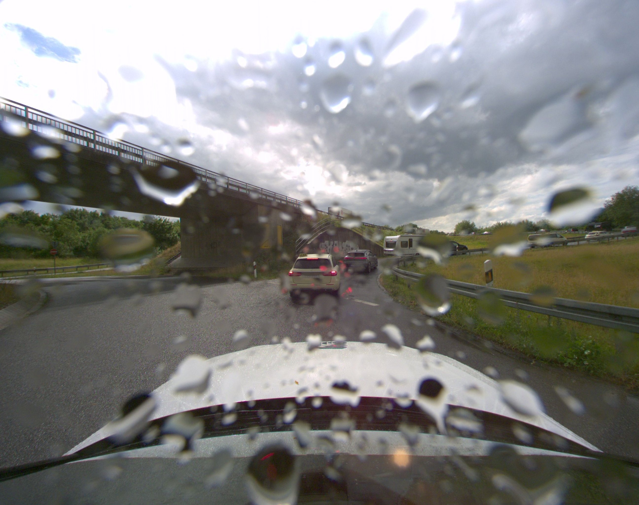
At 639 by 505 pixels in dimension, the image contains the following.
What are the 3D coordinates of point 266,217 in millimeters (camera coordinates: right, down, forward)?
(-5854, -3360, 24458)

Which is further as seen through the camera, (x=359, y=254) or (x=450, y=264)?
(x=450, y=264)

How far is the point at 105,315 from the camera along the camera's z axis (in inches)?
243

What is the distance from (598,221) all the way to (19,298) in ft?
352

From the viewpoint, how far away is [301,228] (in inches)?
1032

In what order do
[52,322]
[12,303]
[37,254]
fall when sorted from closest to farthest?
[52,322], [12,303], [37,254]

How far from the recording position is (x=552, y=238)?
3168cm

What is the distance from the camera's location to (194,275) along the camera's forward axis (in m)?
20.8

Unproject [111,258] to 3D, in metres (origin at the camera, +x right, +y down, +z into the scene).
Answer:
(-48.23, 1.70, 54.37)

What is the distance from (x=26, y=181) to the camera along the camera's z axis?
11522mm

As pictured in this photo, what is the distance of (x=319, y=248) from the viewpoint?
2421 centimetres

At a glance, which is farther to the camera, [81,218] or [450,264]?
[81,218]

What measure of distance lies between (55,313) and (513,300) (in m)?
10.9

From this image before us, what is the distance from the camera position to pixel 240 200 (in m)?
21.3

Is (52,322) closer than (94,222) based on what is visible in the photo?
Yes

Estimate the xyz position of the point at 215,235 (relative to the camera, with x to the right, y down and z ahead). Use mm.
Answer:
(-11681, -1661, 25618)

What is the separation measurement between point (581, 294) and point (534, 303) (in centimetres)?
613

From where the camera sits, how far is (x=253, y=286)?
10917mm

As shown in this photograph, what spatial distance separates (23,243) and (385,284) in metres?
66.3

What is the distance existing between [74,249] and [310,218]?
179 ft

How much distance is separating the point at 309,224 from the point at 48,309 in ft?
70.5

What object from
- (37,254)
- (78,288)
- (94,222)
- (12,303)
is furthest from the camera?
(94,222)

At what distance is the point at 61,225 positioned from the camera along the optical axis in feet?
152
